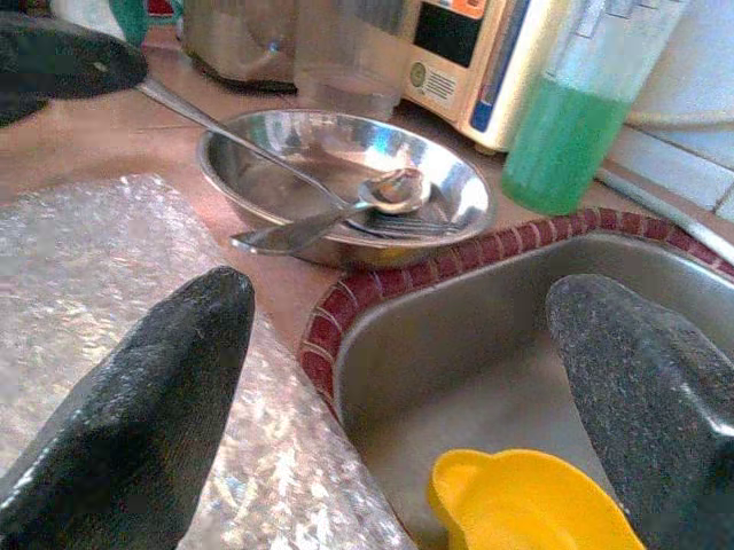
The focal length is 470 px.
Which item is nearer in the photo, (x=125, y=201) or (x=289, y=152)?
(x=125, y=201)

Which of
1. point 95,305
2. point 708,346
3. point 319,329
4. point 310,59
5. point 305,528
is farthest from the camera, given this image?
point 310,59

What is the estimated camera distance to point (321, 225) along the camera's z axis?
0.193m

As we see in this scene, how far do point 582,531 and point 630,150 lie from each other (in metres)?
0.338

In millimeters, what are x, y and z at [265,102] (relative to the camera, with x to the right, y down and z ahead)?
(-89, -142, 393)

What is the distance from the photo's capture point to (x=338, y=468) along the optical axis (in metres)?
0.124

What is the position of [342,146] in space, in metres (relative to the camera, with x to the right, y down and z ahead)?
(-0.018, -0.082, 0.308)

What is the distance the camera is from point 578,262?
1.139 ft

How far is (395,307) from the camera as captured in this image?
236mm

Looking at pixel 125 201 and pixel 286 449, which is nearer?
pixel 286 449

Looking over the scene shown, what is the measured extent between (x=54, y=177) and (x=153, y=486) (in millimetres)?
247

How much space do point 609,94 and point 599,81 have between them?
0.010m

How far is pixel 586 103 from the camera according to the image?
10.98 inches

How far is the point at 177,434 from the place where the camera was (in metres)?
0.064

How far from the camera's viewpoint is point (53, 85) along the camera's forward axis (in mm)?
183

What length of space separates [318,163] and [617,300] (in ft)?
0.811

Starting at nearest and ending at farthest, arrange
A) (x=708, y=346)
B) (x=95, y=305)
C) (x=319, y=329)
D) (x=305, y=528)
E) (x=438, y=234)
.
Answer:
(x=708, y=346), (x=305, y=528), (x=95, y=305), (x=319, y=329), (x=438, y=234)

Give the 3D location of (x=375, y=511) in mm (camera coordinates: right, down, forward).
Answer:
(2, 62, 117)

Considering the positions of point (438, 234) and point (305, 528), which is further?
point (438, 234)

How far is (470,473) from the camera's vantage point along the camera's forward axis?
0.274 meters

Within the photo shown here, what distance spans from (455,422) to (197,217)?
0.231 metres

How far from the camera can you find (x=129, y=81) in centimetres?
20.3
